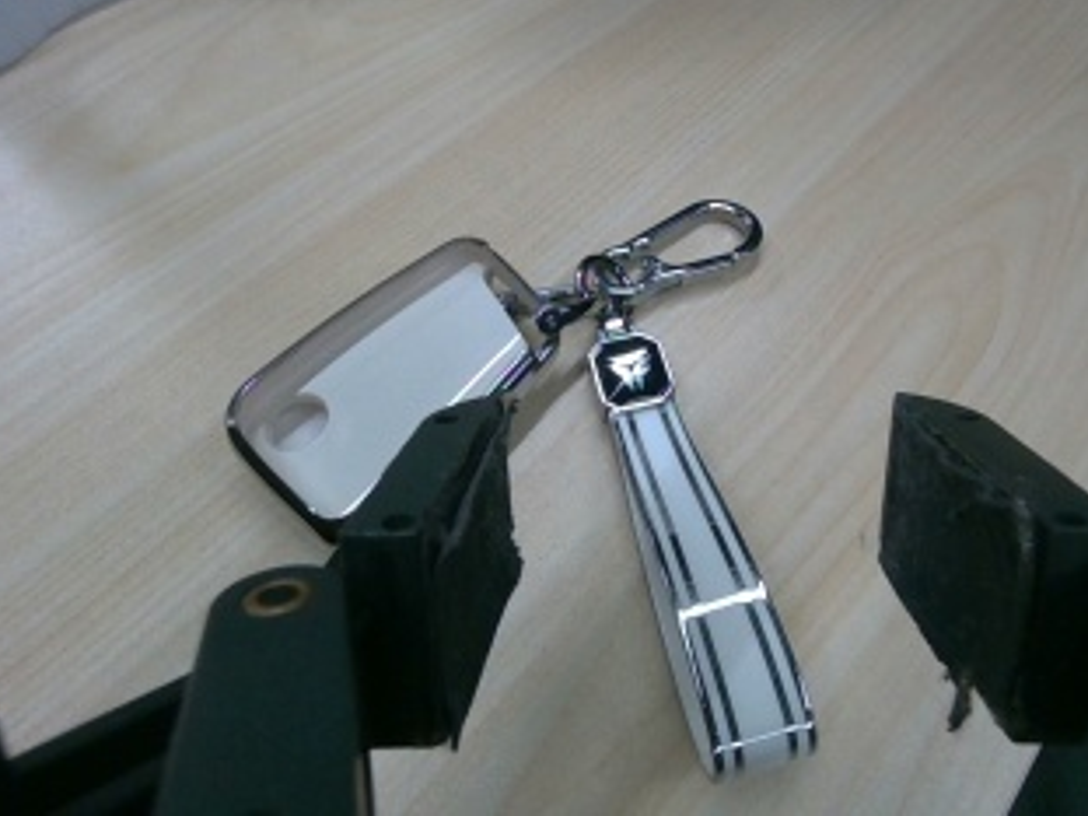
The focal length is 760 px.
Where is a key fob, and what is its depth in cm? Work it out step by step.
Pixel: (435, 344)
Edges: (265, 478), (521, 276)
Span in the image = √((521 - 265)² + (478 - 276)²) = 326 px
Physical span ≈ 6.5 cm
Distance = focal length × physical span / span in the image = 760 × 6.5 / 326 = 15.2 cm
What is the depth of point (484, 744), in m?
0.13
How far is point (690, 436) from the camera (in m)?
0.15
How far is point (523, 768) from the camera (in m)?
0.13
